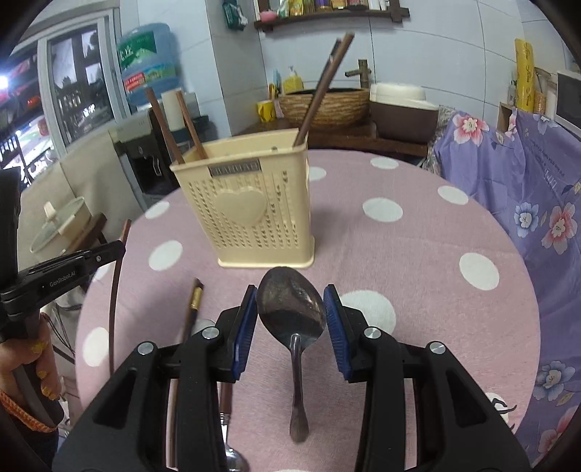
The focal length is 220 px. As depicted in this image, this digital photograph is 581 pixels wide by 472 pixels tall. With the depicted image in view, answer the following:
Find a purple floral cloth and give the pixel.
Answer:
(527, 203)

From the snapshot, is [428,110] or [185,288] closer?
[185,288]

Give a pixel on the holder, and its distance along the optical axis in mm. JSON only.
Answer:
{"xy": [251, 207], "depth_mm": 229}

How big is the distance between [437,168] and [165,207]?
80.3 centimetres

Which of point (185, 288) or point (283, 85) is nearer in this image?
point (185, 288)

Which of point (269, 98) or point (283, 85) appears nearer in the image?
point (283, 85)

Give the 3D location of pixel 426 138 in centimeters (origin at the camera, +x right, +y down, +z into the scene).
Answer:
(43.4, -30.9, 57.3)

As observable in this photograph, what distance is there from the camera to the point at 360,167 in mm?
487

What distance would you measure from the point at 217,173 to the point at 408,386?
27.5 centimetres

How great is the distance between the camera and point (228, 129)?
2.975ft

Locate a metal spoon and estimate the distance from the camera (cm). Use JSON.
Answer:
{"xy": [291, 309], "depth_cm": 11.7}

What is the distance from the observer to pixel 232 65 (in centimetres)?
78.5

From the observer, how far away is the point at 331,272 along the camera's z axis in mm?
274

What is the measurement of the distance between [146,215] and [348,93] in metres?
0.732

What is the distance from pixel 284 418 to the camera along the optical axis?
14.9cm

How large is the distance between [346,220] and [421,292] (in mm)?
166

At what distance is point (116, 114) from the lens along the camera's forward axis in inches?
29.62

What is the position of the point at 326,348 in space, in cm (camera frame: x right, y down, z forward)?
(3.5, 11.3, 20.0)

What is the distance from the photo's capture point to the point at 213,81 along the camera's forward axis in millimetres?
761

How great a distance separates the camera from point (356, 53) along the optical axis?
2.587 feet
